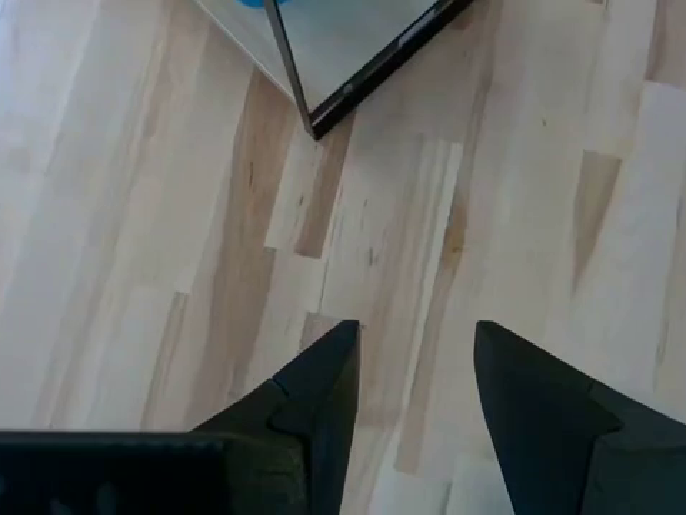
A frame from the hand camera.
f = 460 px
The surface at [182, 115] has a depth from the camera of 37.4 cm.
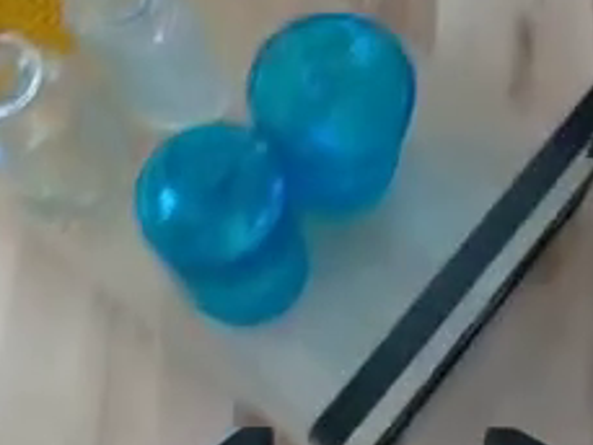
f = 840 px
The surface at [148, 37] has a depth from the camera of 38.0 cm.
